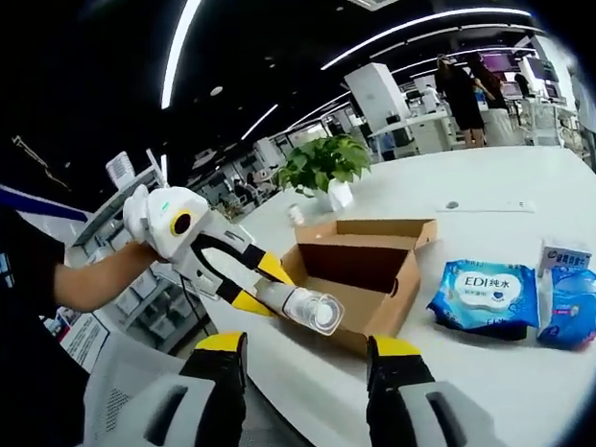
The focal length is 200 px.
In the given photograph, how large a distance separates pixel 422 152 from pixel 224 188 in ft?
18.141

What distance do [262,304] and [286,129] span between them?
256.86 inches

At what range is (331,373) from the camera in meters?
0.245

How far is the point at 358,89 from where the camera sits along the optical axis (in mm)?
4512

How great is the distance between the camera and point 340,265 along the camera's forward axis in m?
0.415

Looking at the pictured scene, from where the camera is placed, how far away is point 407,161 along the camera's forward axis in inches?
37.07

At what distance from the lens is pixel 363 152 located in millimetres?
708

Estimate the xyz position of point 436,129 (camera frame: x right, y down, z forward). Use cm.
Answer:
(201.4, -146.8, 226.6)

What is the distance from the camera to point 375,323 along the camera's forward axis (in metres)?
0.203

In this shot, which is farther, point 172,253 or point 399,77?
point 399,77

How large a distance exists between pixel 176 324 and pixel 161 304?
322mm

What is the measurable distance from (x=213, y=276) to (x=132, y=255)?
0.116 meters

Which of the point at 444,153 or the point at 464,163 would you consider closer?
the point at 464,163

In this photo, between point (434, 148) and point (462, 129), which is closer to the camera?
point (462, 129)

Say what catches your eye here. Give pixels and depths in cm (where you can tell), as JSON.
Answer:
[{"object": "long white curved desk", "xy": [491, 199]}, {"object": "open brown cardboard shoe box", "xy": [363, 268], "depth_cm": 36.9}, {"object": "blue soft pack", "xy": [571, 305]}, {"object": "white table", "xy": [491, 368]}, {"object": "leafy green potted plant", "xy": [324, 167], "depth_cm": 71.5}]

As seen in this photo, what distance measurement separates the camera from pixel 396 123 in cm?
336.9

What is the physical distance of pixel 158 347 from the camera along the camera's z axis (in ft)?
5.481

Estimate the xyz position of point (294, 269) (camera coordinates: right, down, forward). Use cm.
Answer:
(-1.0, 11.1, 48.4)
